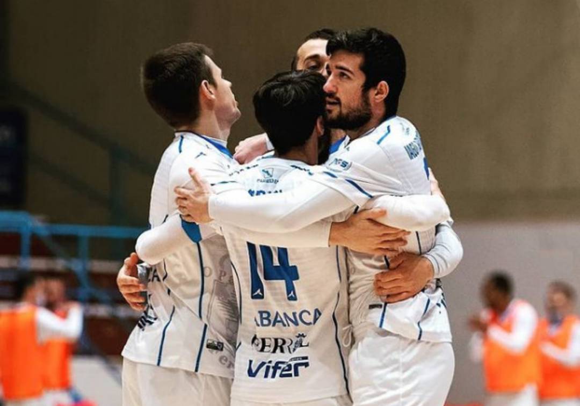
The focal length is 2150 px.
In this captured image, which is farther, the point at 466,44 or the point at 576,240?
the point at 576,240

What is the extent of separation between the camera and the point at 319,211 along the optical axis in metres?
6.19

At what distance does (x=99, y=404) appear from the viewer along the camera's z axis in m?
21.0

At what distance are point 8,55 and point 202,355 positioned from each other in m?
20.8

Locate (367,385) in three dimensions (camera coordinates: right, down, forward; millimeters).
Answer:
(226, 535, 6301)

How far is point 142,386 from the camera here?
6988 mm

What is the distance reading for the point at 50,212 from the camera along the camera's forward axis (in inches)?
1052

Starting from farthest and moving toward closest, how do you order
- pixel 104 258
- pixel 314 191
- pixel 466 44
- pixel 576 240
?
pixel 104 258 > pixel 576 240 > pixel 466 44 > pixel 314 191

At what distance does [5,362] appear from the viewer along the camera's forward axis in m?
19.5

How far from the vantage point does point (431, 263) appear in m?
6.50

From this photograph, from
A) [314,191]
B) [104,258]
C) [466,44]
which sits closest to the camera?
[314,191]

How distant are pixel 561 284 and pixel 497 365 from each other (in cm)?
101

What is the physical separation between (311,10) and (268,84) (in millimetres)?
3545

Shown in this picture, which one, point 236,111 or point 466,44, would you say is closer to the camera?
point 236,111

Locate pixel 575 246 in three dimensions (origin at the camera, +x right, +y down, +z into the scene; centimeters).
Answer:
(246, 37, 1853)

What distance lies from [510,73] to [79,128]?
976cm

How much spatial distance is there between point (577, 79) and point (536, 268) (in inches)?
192

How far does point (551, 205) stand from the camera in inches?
716

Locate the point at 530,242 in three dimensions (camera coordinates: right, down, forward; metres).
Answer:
(2.12, 0.35, 18.94)

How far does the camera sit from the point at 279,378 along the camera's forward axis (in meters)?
6.37

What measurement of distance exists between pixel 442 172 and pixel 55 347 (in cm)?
889

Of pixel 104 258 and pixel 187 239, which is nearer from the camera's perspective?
pixel 187 239

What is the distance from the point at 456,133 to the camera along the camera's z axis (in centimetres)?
1322
